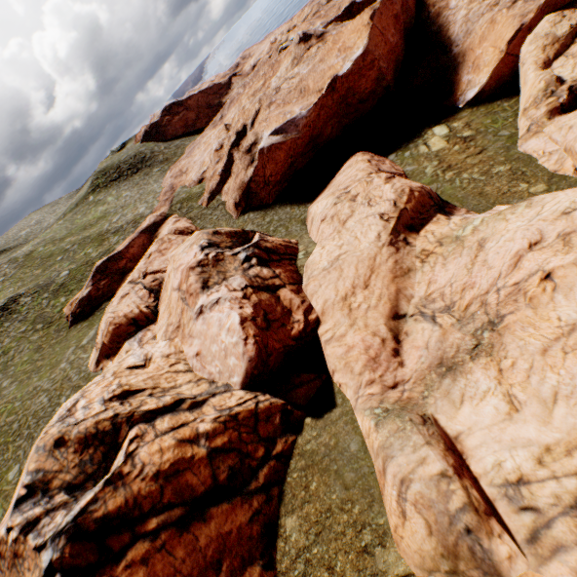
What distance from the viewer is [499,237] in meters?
15.2

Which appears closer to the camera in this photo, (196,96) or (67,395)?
(67,395)

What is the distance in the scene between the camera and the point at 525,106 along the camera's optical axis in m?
25.4

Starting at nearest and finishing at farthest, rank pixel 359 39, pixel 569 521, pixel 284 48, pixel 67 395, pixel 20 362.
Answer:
pixel 569 521 → pixel 67 395 → pixel 20 362 → pixel 359 39 → pixel 284 48

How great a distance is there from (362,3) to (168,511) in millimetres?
72738

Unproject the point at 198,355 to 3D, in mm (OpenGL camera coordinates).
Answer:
(-6113, -4517, -21174)

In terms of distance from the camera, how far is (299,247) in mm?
27940

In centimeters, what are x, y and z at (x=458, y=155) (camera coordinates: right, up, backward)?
(1524, 1193, -2789)

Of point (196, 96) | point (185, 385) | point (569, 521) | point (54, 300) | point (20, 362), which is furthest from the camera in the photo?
point (196, 96)

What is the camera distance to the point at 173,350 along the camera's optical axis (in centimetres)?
2281

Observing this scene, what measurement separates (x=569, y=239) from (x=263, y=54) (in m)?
83.1

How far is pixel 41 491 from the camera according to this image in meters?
14.2

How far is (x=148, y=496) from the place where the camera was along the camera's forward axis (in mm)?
13495

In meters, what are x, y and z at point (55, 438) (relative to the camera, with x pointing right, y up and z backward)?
(-11.50, -7.36, -15.40)

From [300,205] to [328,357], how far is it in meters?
19.3

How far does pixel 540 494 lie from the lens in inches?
414

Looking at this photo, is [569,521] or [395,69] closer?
[569,521]

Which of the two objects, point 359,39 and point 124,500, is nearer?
point 124,500

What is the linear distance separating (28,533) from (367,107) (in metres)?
46.6

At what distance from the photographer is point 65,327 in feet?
114

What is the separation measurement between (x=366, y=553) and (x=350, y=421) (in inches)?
207

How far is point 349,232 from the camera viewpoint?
2331cm

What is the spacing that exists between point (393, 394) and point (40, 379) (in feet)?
102
